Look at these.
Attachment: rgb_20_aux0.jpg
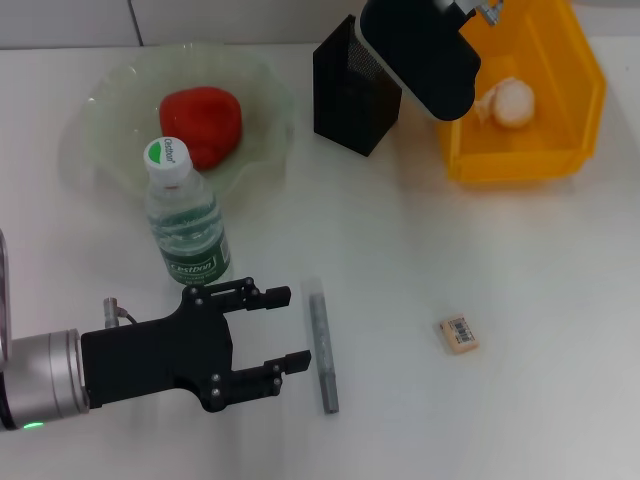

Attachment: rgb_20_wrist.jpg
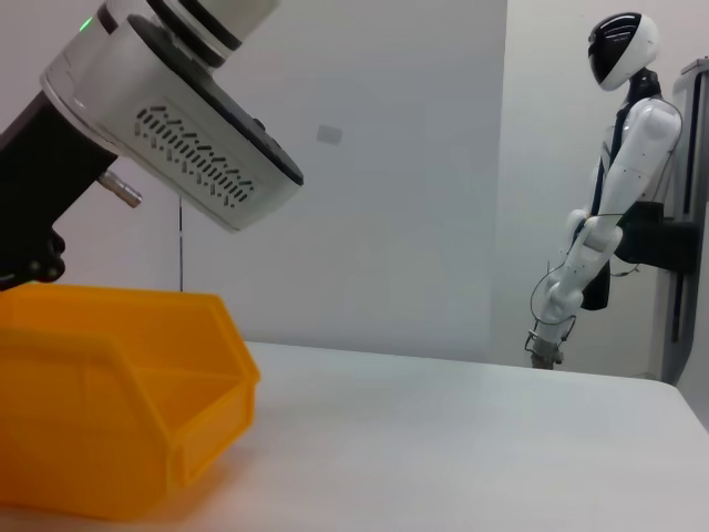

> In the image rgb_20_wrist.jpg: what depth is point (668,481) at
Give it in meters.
0.49 m.
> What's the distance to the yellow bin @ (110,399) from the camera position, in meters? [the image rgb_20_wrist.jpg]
0.39 m.
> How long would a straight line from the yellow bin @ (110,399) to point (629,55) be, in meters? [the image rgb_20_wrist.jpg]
1.80 m.
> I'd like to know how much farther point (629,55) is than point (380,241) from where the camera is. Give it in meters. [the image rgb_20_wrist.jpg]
1.00 m.
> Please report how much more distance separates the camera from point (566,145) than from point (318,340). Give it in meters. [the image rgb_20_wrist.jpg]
1.45 m.
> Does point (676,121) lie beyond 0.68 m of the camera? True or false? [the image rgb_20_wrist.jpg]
True.
